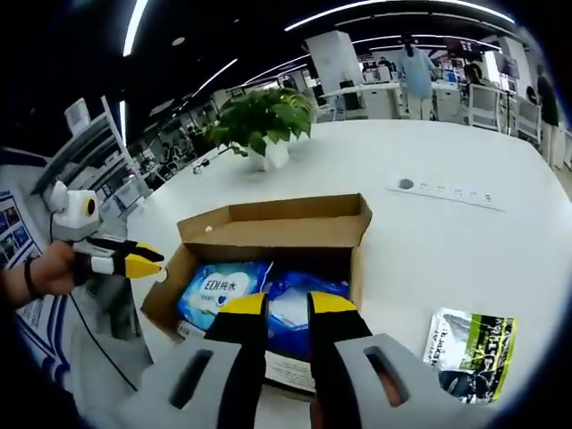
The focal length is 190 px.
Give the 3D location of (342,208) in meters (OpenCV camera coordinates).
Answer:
(0.099, -0.005, 0.325)

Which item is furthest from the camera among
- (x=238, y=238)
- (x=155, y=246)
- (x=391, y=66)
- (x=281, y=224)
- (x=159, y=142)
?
(x=159, y=142)

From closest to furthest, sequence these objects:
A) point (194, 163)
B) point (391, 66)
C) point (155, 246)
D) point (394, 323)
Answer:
point (394, 323) < point (155, 246) < point (194, 163) < point (391, 66)

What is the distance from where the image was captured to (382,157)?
473mm

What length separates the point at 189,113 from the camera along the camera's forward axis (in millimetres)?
4889

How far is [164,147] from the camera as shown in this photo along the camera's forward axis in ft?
15.266

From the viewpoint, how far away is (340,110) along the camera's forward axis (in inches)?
146.88

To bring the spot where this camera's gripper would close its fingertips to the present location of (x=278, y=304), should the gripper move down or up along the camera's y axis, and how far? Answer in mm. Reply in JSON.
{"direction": "down", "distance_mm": 49}

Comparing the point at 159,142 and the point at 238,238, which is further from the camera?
the point at 159,142

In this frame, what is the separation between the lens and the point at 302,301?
0.188m

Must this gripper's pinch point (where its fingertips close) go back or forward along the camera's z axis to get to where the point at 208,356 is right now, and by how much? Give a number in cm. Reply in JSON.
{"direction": "back", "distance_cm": 7.8}

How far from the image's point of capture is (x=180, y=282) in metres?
0.274

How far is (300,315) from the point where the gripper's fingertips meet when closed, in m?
0.069

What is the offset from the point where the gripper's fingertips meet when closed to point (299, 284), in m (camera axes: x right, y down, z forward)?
(0.003, 0.027, 0.073)

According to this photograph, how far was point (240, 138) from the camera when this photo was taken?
0.539 m

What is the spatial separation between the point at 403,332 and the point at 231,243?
0.257 m

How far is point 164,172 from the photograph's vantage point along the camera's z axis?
14.709ft

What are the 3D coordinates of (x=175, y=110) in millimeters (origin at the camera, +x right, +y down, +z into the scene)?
(-3531, -3205, 4589)

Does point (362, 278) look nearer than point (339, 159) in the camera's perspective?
Yes

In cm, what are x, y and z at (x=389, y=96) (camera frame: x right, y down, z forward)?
(156.4, -176.3, 217.2)

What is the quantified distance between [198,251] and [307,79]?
6.220m

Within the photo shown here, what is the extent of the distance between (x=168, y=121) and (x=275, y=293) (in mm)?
6408

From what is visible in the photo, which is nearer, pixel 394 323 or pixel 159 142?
pixel 394 323

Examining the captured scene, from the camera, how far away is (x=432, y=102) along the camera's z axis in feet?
5.202

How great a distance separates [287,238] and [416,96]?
262.1cm

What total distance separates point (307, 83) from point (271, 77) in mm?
1192

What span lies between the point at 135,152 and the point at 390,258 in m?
6.355
